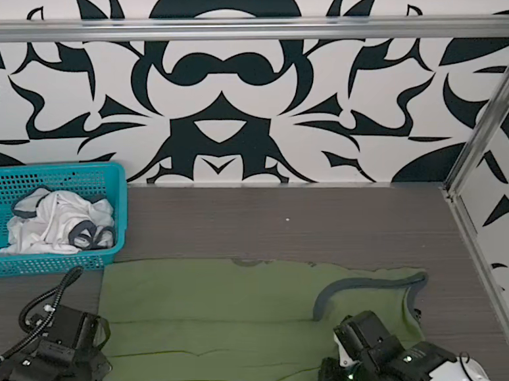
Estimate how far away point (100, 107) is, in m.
1.116
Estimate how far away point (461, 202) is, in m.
1.272
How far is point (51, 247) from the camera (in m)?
0.967
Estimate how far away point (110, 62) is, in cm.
102.5
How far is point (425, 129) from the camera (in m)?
1.161
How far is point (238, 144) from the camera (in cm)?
118.6
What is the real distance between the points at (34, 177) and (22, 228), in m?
0.251
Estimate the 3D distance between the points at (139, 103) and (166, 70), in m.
0.102
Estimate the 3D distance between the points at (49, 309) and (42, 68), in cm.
58.9
